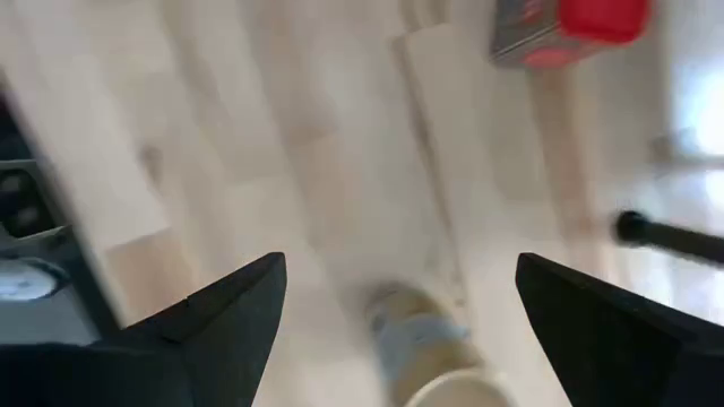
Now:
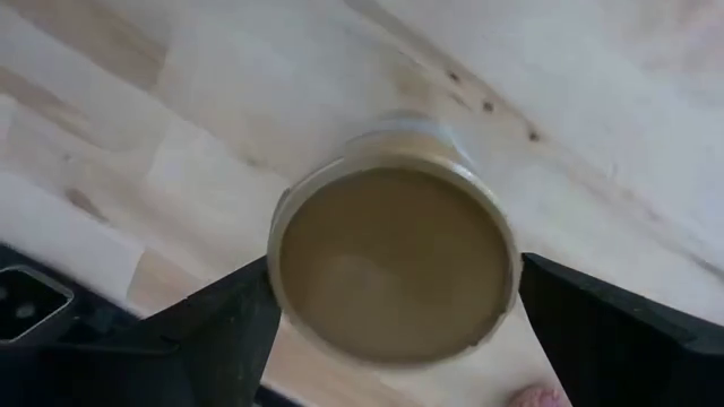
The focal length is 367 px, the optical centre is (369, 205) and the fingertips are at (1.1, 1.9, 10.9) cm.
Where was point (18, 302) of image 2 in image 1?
[25, 203]
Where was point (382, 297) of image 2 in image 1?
out of view
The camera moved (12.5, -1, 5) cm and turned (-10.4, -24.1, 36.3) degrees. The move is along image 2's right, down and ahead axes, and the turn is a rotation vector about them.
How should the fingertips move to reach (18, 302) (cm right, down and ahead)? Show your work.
Same point in image 1: (25, 203)
Lens distortion: small
With the camera's turn undone = (25, 203) rotated by (10.4, 24.1, -36.3) degrees = (268, 263)
Shift in x = 268 - 18 = 250 px
Pixels from centre = 268 - 369 = -101 px
Depth = (focal length * move right - pixels from centre * move ahead) / shift = (367 * 12.5 - (-101) * 5) / 250 = (4587.5 - (-505)) / 250 = 5092.5 / 250 = 20.4 cm
Right of the camera ≈ -19.7 cm
Down from the camera ≈ 5.5 cm
From the fingertips = (right, down, depth) - fingertips = (-19.7, 5.5, 20.4) - (1.1, 1.9, 10.9) = (-20.8, 3.6, 9.5) cm
Between the fingers? no
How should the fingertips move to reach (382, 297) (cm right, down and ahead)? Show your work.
Same point in image 1: out of view, so can't triangulate
Depth by eye ≈ 9.8 cm
Right of the camera = (x - centre x) * depth / focal length = (382 - 369) * 9.8 / 367 = 0.3 cm
Down from the camera = (y - centre y) * depth / focal length = (297 - 205) * 9.8 / 367 = 2.5 cm
From the fingertips = (right, down, depth) - fingertips = (0.3, 2.5, 9.8) - (1.1, 1.9, 10.9) = (-0.8, 0.6, -1.1) cm
Between the fingers? yes
